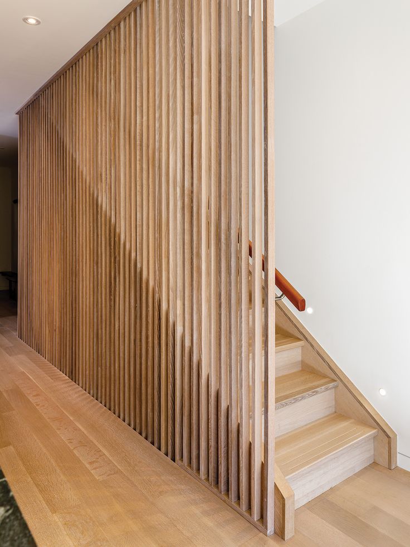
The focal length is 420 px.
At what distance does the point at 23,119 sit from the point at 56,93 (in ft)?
3.48

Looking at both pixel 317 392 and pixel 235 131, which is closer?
pixel 235 131

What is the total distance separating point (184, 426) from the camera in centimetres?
212

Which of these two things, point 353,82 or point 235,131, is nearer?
point 235,131

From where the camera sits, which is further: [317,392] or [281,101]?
[281,101]

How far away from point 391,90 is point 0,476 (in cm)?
281

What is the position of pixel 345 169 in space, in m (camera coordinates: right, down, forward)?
(0.84, -0.62, 2.50)

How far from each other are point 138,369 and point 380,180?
1.75 metres

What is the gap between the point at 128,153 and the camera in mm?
2510

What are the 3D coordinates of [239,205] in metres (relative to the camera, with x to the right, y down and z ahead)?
(0.15, -0.29, 1.79)

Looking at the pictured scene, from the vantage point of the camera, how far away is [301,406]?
2.37m

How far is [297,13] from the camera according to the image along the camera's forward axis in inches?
109

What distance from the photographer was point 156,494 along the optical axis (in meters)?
1.91

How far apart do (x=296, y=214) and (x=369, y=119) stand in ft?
2.43

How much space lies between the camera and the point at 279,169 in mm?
2961

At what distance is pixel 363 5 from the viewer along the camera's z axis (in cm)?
236

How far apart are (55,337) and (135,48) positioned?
2.41 meters

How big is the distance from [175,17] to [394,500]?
2.55m

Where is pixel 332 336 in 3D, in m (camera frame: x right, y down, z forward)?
(0.80, 0.40, 2.64)

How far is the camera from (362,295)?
244 cm

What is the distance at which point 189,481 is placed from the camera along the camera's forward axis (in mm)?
2025

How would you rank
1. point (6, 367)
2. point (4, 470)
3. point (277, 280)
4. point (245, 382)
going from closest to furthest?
1. point (245, 382)
2. point (4, 470)
3. point (277, 280)
4. point (6, 367)

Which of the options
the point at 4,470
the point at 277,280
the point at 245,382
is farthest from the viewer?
the point at 277,280
